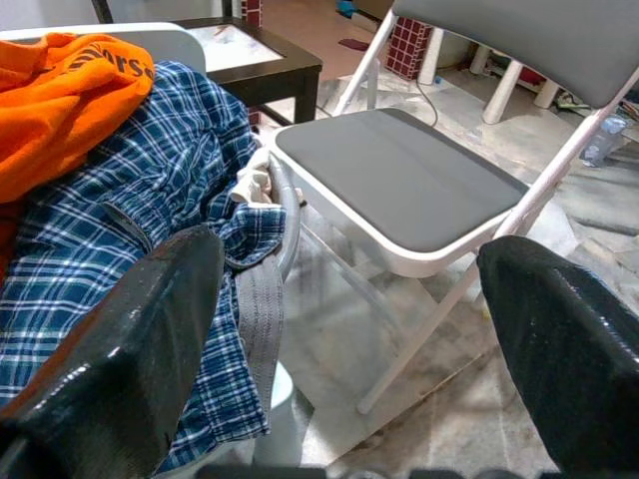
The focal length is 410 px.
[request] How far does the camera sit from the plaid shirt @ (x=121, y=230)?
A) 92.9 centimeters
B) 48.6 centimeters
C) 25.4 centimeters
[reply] C) 25.4 centimeters
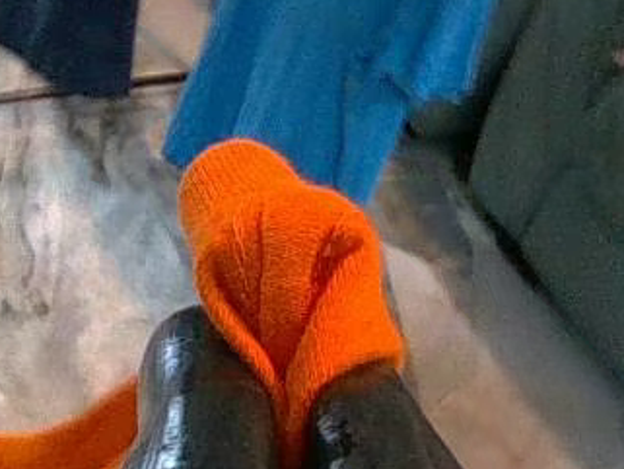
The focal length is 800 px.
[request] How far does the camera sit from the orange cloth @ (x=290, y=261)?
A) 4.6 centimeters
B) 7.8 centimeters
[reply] B) 7.8 centimeters
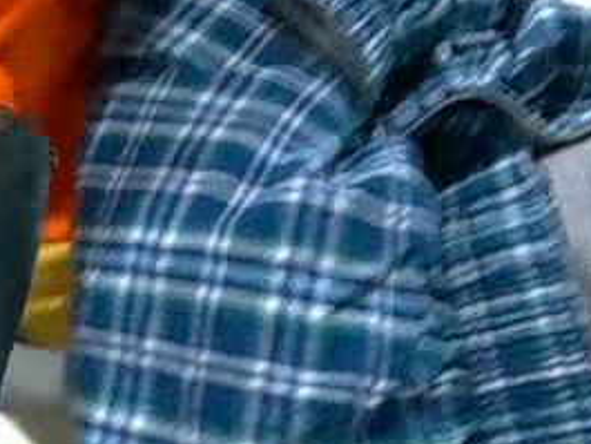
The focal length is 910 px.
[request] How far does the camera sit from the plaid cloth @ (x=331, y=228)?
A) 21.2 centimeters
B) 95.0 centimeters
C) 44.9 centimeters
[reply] A) 21.2 centimeters
